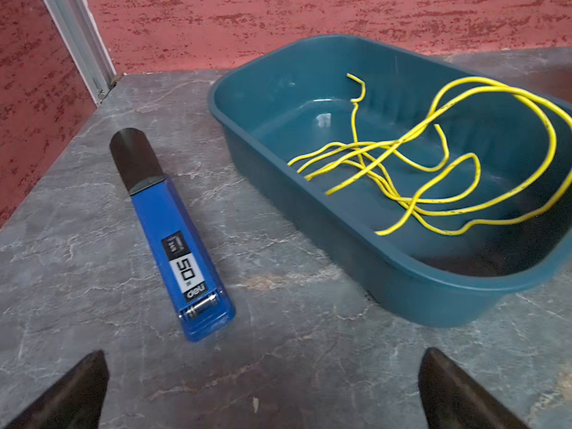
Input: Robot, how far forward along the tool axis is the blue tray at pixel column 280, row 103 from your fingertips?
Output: I'd say 25.5 centimetres.
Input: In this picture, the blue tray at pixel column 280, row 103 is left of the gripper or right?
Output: Pretty sure it's right.
